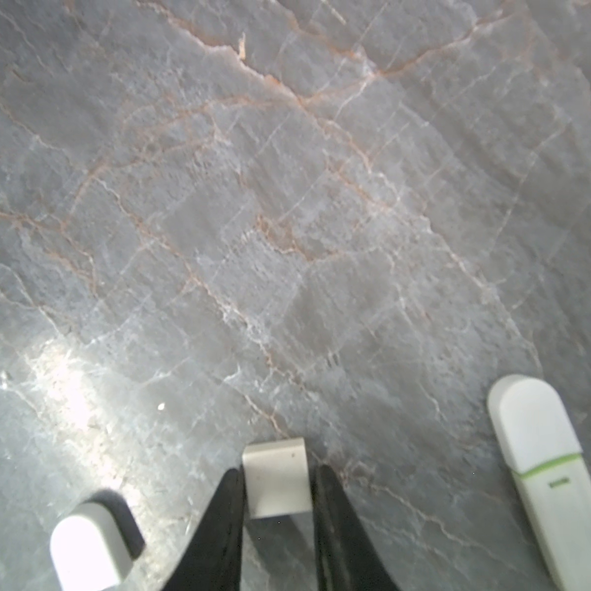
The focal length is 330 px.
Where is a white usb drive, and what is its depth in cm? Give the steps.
Position in the image: (539, 442)
Endpoints: (523, 500), (589, 474)
Apparent span = √((589 − 523)² + (500 − 474)²) = 71 px
Physical span ≈ 1.8 cm
Depth = focal length × physical span / apparent span = 330 × 1.8 / 71 = 8.4 cm
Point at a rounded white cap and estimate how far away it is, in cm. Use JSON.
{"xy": [525, 405], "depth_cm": 8.8}
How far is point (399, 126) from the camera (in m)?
0.101
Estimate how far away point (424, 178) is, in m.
0.100
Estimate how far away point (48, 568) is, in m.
0.099
